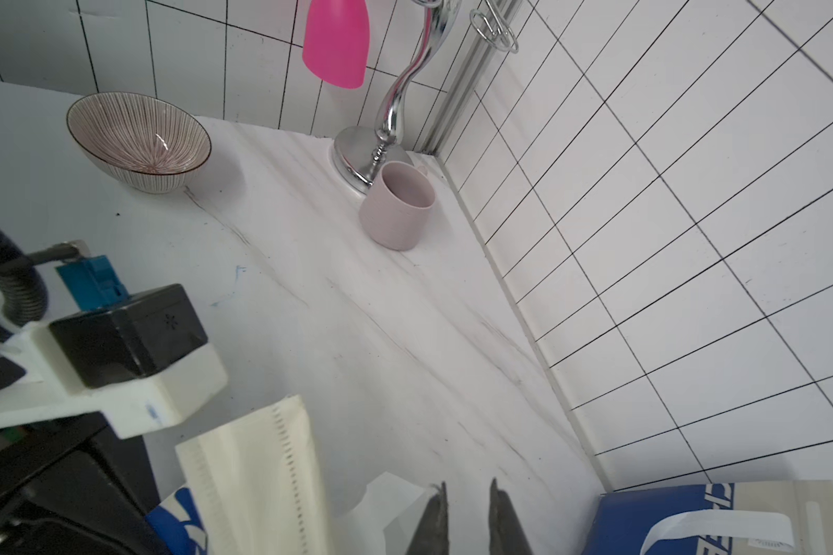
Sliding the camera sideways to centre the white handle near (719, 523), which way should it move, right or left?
Right.
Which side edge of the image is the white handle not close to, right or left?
Left.
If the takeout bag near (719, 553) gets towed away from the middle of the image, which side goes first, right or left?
Right.
